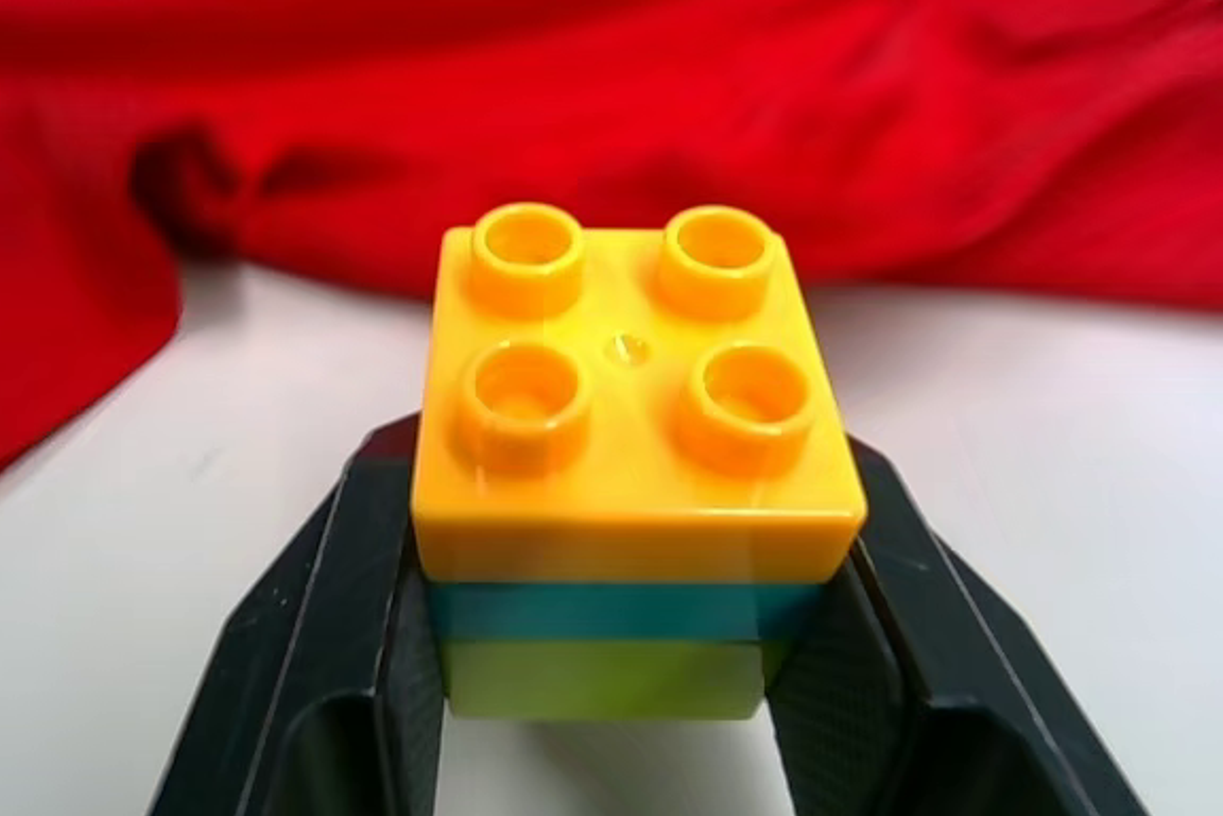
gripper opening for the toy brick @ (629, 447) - 3.3 centimeters.
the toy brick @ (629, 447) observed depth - 6.4 centimeters.
